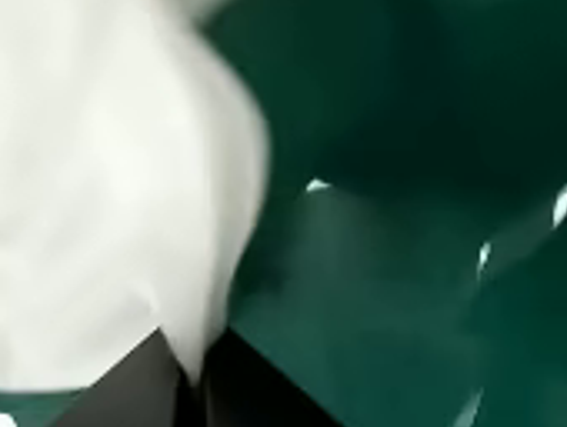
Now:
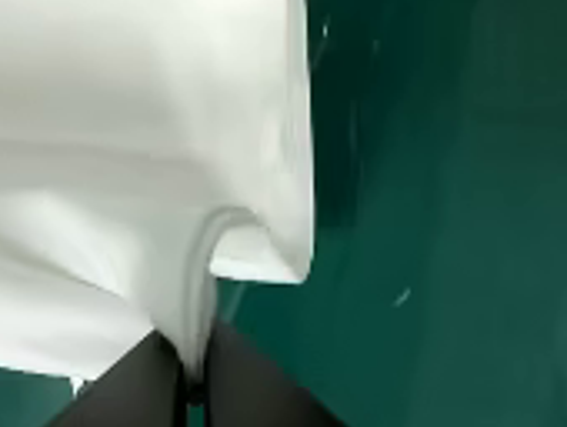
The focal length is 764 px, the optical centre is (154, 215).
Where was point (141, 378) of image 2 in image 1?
on the gripper
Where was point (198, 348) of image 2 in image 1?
on the gripper
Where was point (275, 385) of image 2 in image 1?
on the gripper
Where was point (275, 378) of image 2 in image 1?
on the gripper
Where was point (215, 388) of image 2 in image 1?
on the gripper
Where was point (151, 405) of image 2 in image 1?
on the gripper
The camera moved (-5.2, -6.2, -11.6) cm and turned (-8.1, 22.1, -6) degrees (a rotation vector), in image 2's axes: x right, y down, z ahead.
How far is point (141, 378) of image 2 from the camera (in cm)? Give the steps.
In image 1: it moves with the camera, so can't triangulate
Depth by eye ≈ 12.9 cm
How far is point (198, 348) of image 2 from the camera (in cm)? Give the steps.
In image 1: it moves with the camera, so can't triangulate
Depth by eye ≈ 14.5 cm
